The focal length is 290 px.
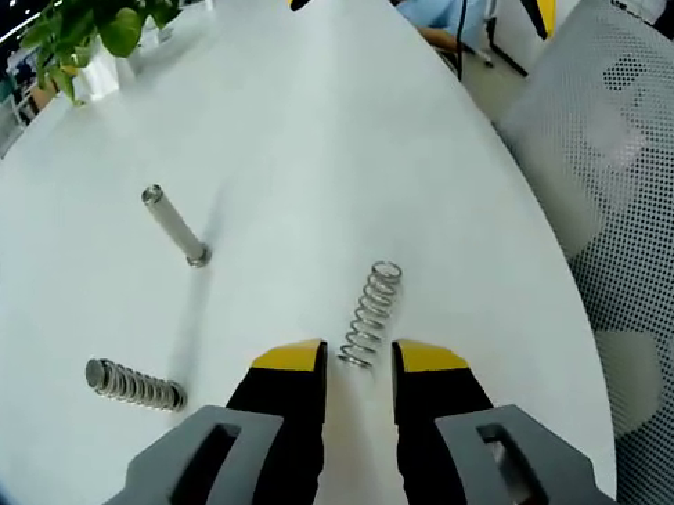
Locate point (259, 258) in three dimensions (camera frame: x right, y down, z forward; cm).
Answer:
(-4.3, 0.4, 16.1)

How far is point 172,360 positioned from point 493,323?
0.17m

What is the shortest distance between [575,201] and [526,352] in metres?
0.12

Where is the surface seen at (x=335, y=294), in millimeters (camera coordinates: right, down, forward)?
(-1, 21, 147)

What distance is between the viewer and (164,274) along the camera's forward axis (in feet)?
0.52

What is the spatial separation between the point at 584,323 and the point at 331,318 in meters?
0.14

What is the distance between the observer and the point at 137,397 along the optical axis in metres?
0.09

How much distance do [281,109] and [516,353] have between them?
10.16 inches

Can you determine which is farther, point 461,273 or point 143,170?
point 143,170

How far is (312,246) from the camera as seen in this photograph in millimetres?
163

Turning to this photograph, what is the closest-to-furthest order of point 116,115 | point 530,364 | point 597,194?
point 530,364 < point 597,194 < point 116,115

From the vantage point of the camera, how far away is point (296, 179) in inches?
7.51

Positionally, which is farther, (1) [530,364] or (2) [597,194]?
(2) [597,194]

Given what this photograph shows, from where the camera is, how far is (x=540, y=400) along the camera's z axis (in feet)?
0.34

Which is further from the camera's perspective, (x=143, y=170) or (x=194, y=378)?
(x=143, y=170)

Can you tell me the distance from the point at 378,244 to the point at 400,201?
0.112 ft

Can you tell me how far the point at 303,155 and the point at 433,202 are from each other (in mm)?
98

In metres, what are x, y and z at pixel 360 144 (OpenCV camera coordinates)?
(0.017, -0.079, 0.206)

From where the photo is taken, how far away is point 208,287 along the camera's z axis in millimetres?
154

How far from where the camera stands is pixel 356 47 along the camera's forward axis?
31.9 centimetres

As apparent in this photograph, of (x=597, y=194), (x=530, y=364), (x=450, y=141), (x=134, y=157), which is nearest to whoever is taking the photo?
(x=530, y=364)

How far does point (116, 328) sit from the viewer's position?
0.462 feet

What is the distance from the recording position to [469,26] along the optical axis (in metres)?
0.61
